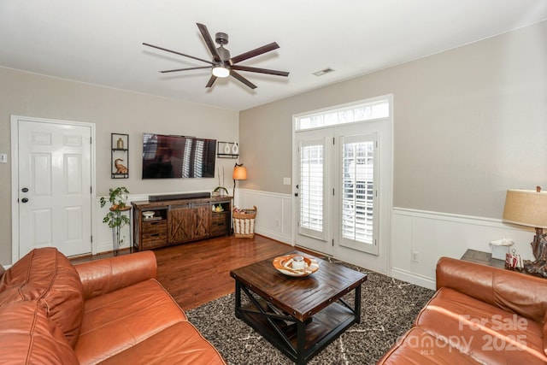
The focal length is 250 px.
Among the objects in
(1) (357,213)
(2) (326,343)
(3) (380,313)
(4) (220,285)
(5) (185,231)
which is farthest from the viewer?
(5) (185,231)

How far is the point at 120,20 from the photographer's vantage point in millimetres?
2291

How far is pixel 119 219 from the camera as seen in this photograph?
4141mm

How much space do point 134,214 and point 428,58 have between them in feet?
16.1

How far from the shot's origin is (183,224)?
4551 mm

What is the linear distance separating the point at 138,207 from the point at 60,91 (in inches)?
81.6

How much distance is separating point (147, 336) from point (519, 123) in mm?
3507

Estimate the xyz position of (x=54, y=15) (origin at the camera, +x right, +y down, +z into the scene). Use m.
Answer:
(-1.95, -1.48, 2.21)

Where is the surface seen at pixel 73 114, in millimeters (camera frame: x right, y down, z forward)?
(-3112, -1066, 3881)

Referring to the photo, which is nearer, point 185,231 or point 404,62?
point 404,62

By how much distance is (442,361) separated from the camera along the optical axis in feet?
4.09

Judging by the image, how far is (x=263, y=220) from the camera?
523cm

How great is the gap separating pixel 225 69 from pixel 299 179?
8.34 feet

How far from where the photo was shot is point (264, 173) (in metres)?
5.20

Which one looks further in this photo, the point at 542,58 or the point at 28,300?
the point at 542,58

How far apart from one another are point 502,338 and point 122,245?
195 inches

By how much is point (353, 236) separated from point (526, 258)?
177 centimetres

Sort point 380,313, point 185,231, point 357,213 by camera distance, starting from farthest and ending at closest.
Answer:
point 185,231 > point 357,213 > point 380,313

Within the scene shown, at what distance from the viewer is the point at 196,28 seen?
2.41m

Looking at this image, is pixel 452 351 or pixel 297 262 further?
pixel 297 262

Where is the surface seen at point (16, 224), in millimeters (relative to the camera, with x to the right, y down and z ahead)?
(-3622, 591, 3510)

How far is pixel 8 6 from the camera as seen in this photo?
208cm

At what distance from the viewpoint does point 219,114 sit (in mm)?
5469
